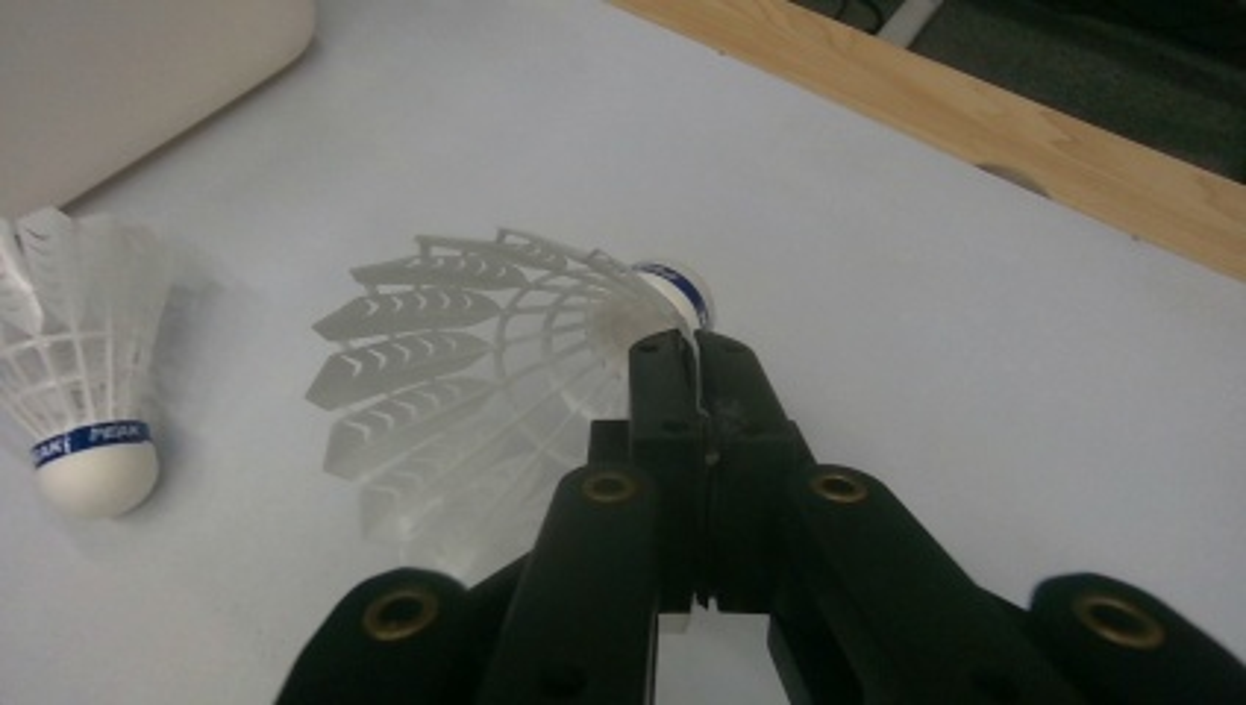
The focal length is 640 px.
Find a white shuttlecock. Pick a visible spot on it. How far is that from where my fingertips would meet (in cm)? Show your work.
Where the fingertips would meet: pixel (672, 388), depth ≈ 11.2 cm
White shuttlecock: pixel (83, 268), depth ≈ 17.3 cm
Ahead = object depth − fingertip depth = 17.3 − 11.2 = 6.1 cm
Right of the fingertips ≈ -15.6 cm
Down from the fingertips ≈ -2.9 cm
Straight-line distance = √(ahead² + right² + down²) = √(6.1² + (-15.6)² + (-2.9)²) = 17.0 cm
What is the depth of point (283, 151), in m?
0.262
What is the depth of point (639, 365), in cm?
10.2
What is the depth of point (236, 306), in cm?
22.5
